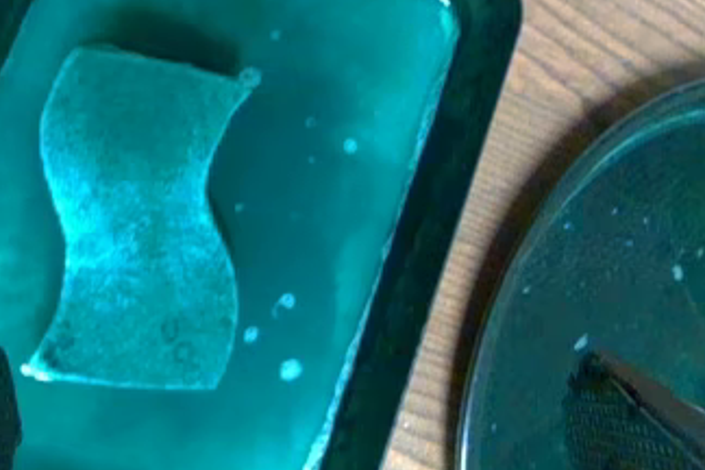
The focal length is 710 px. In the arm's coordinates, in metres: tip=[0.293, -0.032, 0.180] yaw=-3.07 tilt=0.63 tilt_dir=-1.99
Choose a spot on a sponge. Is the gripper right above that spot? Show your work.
Sponge: at (135, 246)
Where the gripper would land: (139, 271)
Gap right in the image ~ -0.001 m
Gap up in the image ~ 0.008 m
Image right, in the arm's axes = (cos(yaw), sin(yaw)) = (cos(-3.07), sin(-3.07)) = (-0.997, -0.072)
Image up, in the arm's axes = (-sin(yaw), cos(yaw)) = (0.072, -0.997)
Move = gap right * image right + gap up * image up = -0.001 * (-0.997, -0.072) + 0.008 * (0.072, -0.997) = (0.002, -0.008) m
Target = tip + move = (0.293, -0.032) + (0.002, -0.008) = (0.295, -0.040) m
Length of the move = sqrt(0.002**2 + (-0.008)**2) = 0.008 m
Lined up (within 0.02 m)? 0.008 < 0.02, so yes
